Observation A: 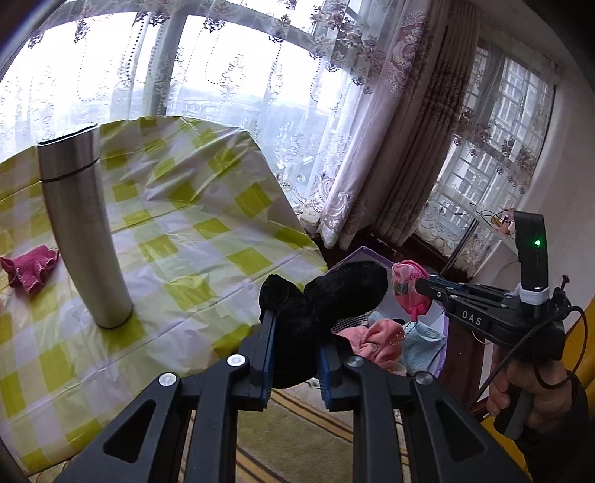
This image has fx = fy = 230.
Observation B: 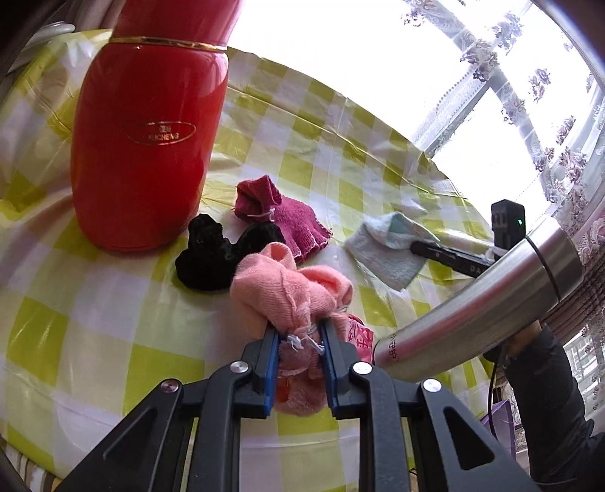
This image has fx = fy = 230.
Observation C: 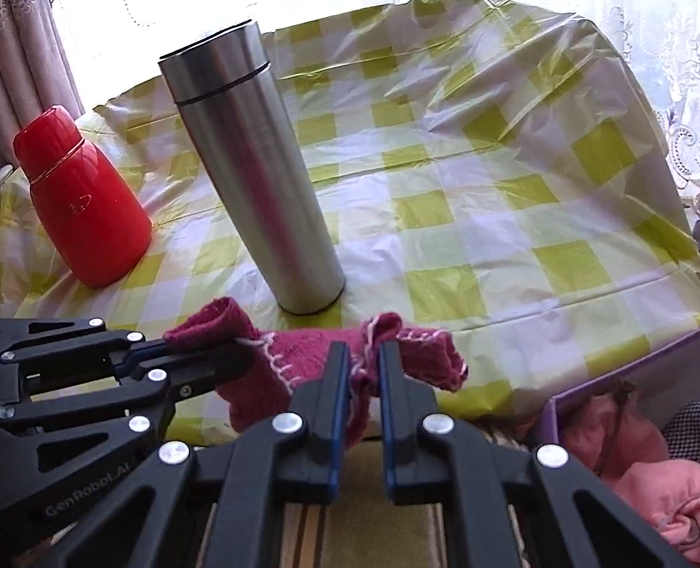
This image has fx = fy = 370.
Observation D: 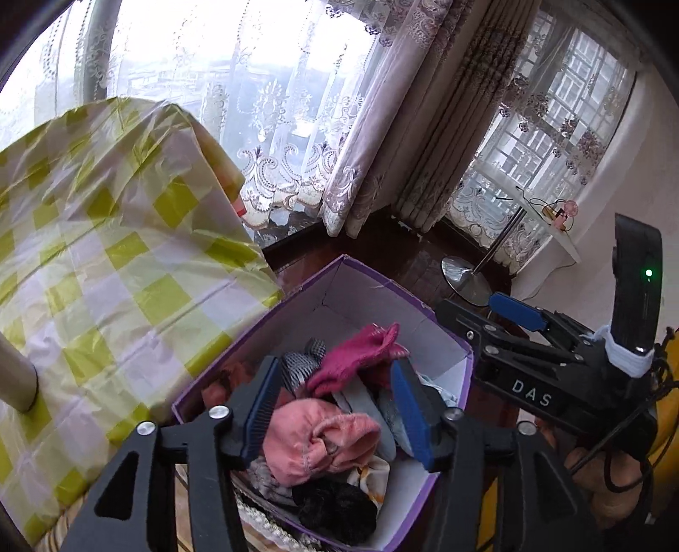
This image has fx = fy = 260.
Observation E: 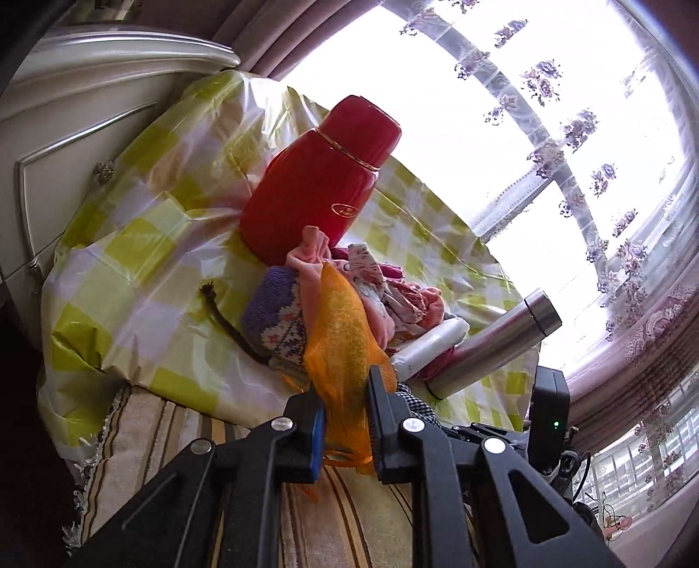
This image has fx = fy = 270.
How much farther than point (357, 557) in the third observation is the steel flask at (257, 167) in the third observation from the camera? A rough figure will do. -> roughly 2 inches
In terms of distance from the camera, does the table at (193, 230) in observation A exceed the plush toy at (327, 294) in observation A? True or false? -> true
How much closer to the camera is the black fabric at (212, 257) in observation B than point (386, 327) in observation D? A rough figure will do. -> 8 inches
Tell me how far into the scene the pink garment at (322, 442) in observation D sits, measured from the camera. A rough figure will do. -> roughly 8 inches
